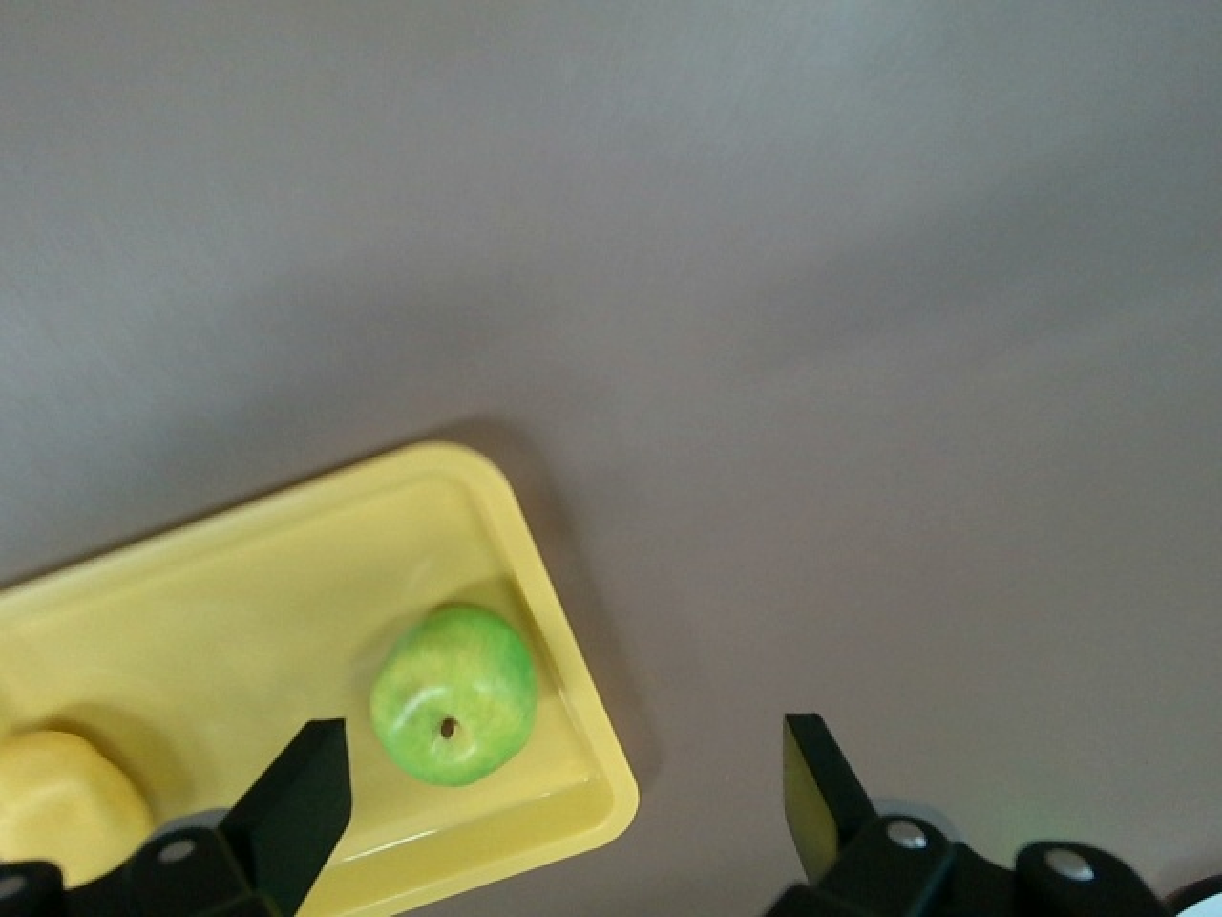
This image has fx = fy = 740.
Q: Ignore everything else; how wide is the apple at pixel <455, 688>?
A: For the apple at pixel <455, 688>, the width is 7.8 centimeters.
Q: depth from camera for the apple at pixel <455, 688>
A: From where the picture was taken, the apple at pixel <455, 688> is about 33.3 centimeters away.
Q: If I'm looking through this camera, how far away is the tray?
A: The estimated depth of the tray from the camera is 38.5 centimeters.
